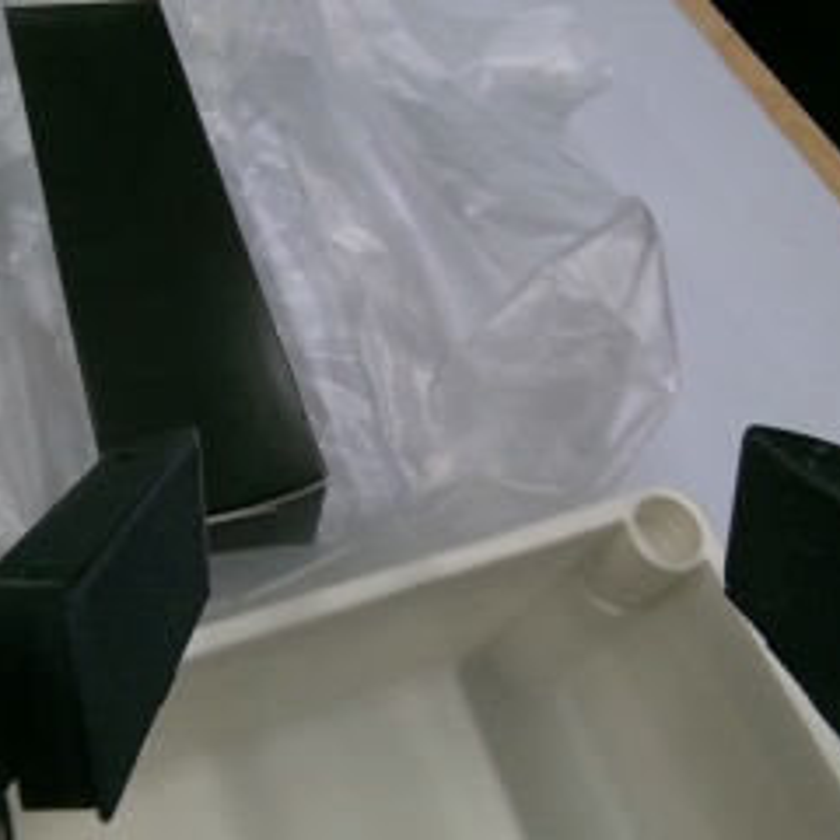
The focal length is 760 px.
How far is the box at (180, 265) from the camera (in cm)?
19.1
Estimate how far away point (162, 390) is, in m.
0.180
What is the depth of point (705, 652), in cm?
16.4
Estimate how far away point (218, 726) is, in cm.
17.7
